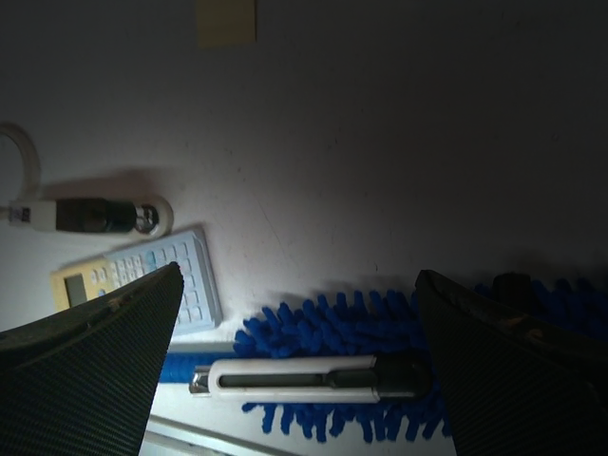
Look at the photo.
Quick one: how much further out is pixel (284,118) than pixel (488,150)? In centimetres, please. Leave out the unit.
4.1
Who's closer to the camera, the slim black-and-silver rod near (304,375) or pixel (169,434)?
slim black-and-silver rod near (304,375)
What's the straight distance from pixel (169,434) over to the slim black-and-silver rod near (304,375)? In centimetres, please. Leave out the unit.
16.7
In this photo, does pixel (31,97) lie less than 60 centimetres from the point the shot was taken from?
yes
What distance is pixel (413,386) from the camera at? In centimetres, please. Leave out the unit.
22.2
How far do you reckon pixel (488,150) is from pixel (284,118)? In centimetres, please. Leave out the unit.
14.7
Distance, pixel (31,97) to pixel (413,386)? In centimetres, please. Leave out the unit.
42.6
